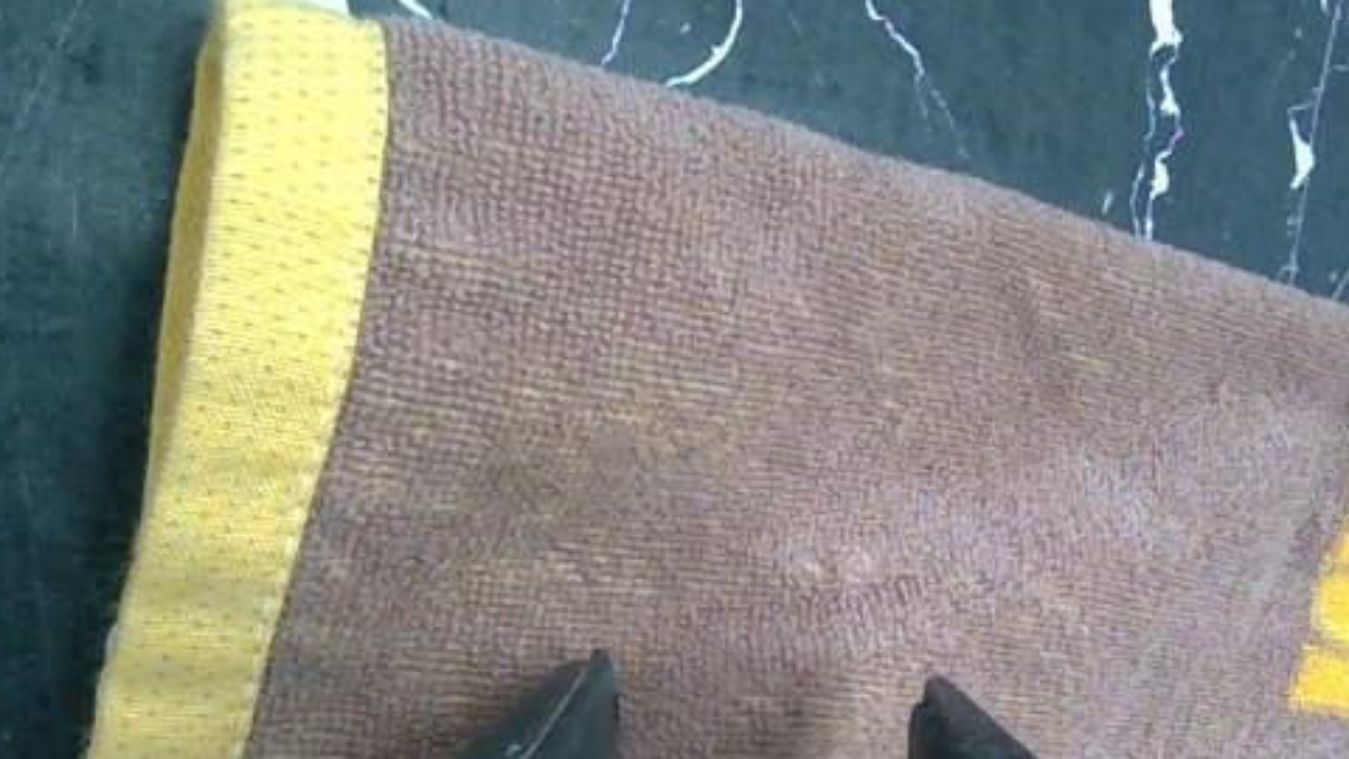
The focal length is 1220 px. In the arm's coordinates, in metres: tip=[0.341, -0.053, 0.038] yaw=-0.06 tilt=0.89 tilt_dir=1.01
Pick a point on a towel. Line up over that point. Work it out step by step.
Towel: at (647, 380)
Spot straight below the gripper: (719, 686)
Error right in the image ≈ -0.012 m
Error up in the image ≈ 0.039 m
Image right, in the arm's axes = (cos(yaw), sin(yaw)) = (cos(-0.06), sin(-0.06)) = (0.998, -0.060)
Image up, in the arm's axes = (-sin(yaw), cos(yaw)) = (0.060, 0.998)
Move = error right × image right + error up × image up = -0.012 × (0.998, -0.060) + 0.039 × (0.060, 0.998) = (-0.010, 0.040) m
Goal = tip + move = (0.341, -0.053) + (-0.010, 0.040) = (0.331, -0.013) m
Distance to move = √((-0.010)² + 0.040²) = 0.041 m
Lined up to begin with (within 0.02 m)? 0.041 ≥ 0.02, so no
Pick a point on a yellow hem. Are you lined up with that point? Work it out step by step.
Yellow hem: at (274, 212)
Spot straight below the gripper: (719, 686)
Error right in the image ≈ -0.052 m
Error up in the image ≈ 0.055 m
Image right, in the arm's axes = (cos(yaw), sin(yaw)) = (cos(-0.06), sin(-0.06)) = (0.998, -0.060)
Image up, in the arm's axes = (-sin(yaw), cos(yaw)) = (0.060, 0.998)
Move = error right × image right + error up × image up = -0.052 × (0.998, -0.060) + 0.055 × (0.060, 0.998) = (-0.049, 0.058) m
Goal = tip + move = (0.341, -0.053) + (-0.049, 0.058) = (0.292, 0.005) m
Distance to move = √((-0.049)² + 0.058²) = 0.076 m
Lined up (within 0.02 m)? 0.076 ≥ 0.02, so no
